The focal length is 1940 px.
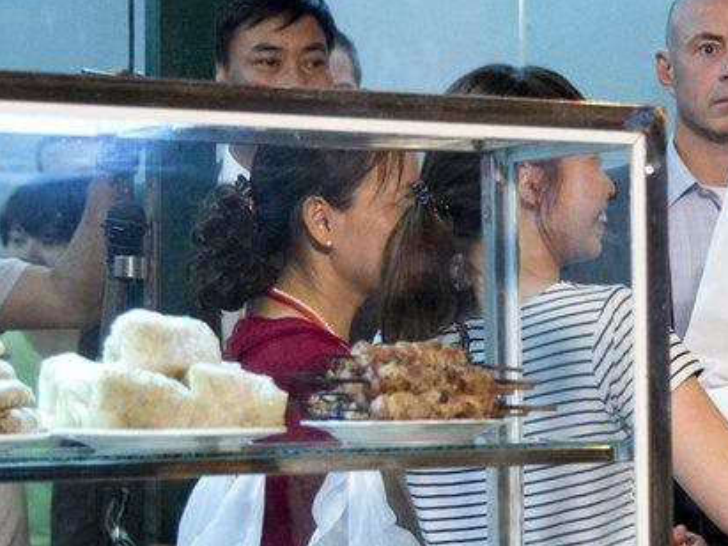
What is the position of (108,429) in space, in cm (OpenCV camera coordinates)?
(-26, 16, 195)

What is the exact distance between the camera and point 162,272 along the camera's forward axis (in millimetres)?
3557

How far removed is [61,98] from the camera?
72.5 inches

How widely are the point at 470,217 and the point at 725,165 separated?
6.96ft

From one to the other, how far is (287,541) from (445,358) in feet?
1.07

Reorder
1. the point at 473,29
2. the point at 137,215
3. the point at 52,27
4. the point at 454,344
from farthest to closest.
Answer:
the point at 473,29, the point at 52,27, the point at 137,215, the point at 454,344

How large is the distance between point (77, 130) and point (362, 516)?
653 millimetres

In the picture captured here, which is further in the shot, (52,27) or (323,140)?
(52,27)

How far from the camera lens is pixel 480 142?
228cm

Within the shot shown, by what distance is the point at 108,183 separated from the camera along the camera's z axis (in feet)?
9.42

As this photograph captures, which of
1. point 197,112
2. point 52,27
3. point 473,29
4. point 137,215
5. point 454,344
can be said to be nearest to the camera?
point 197,112

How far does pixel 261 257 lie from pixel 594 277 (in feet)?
1.46

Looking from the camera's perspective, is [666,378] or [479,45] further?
[479,45]

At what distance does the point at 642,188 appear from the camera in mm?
2116

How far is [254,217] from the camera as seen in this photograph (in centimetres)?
240

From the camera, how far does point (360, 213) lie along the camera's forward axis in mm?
2310

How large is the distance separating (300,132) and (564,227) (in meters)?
0.38

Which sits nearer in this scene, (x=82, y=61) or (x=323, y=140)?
(x=323, y=140)

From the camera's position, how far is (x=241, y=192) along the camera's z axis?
2.38 m

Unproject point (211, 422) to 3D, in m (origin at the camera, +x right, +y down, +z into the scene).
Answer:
(-0.16, 0.16, 2.02)

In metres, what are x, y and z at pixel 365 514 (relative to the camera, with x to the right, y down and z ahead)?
(0.00, 0.29, 2.33)

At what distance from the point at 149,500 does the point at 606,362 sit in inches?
37.5

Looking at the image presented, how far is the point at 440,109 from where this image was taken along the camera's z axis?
203 cm
